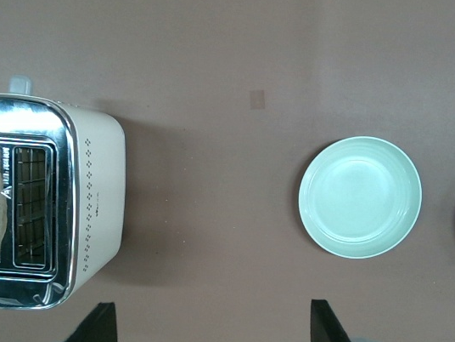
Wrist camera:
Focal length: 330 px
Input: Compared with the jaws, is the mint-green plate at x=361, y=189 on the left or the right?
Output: right
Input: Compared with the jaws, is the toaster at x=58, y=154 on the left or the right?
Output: left
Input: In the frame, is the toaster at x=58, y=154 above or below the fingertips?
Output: Above.
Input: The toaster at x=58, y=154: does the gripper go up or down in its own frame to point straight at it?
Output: up
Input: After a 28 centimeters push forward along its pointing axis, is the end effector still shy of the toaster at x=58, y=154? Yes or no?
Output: No.
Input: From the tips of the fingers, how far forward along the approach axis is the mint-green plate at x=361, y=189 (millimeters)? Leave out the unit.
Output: 381
